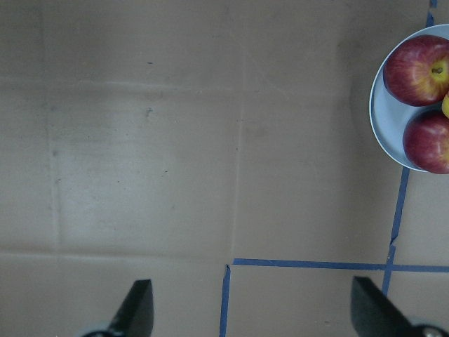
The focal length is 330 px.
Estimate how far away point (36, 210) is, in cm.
44.7
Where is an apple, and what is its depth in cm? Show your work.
Position in the image: (417, 67)
Endpoints: (416, 36), (416, 106)
Size in the image = 106 - 36 = 70 px
True size ≈ 7.7 cm
Depth = focal length * true size / size in the image = 330 * 7.7 / 70 = 36.3 cm
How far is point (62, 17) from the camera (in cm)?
39.9
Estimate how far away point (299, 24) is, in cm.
40.6
